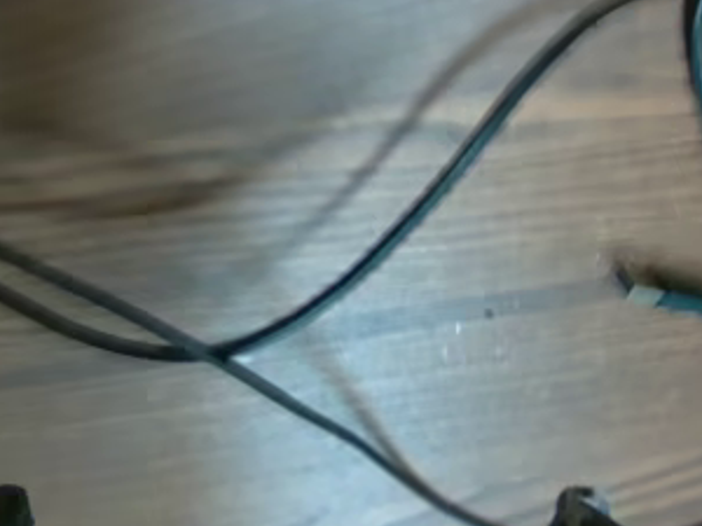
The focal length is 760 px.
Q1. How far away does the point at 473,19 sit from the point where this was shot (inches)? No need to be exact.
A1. About 9 inches.

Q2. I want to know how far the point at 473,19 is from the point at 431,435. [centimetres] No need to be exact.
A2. They're about 16 centimetres apart.

